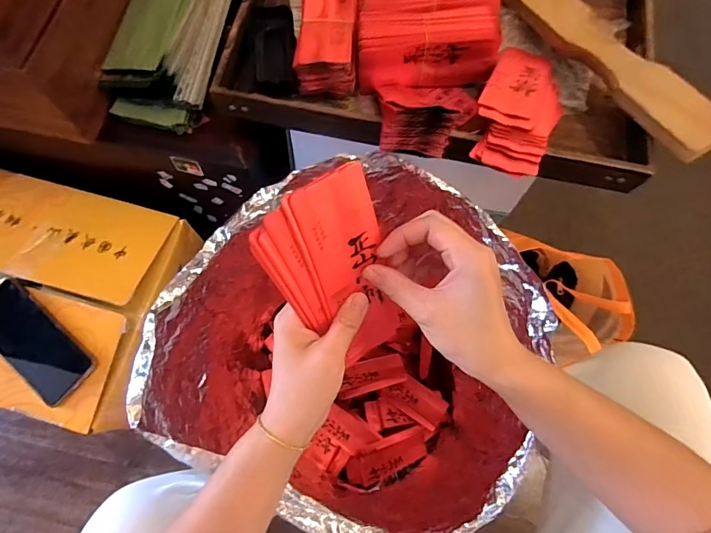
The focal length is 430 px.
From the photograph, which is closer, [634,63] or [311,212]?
[311,212]

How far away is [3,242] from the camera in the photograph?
1.878ft

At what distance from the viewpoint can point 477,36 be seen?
459mm

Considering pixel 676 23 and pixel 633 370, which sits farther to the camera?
pixel 676 23

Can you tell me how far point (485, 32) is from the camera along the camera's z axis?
459 mm

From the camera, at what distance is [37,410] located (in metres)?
0.513

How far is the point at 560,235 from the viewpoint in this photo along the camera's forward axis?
3.248 ft

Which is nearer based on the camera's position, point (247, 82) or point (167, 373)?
point (167, 373)

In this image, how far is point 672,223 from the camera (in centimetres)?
103.4

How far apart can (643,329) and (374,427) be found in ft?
2.239

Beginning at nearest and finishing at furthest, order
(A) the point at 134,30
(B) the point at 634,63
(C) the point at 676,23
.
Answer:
(B) the point at 634,63, (A) the point at 134,30, (C) the point at 676,23

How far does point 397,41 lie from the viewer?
456 millimetres

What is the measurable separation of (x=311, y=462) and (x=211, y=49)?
62.5 cm

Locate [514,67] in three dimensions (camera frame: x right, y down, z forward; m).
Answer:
(0.174, -0.217, 0.483)

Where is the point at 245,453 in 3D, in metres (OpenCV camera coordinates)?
(-0.077, 0.132, 0.292)

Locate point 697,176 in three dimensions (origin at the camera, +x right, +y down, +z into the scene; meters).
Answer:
(0.827, -0.213, 1.058)

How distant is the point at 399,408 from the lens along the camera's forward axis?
0.716m

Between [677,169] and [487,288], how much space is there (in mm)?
1060

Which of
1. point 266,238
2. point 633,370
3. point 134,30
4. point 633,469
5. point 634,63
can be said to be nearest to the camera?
point 266,238

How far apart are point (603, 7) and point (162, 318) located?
0.655 metres

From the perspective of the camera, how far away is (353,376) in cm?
73.3

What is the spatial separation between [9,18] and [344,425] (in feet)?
2.133

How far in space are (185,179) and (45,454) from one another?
0.632m
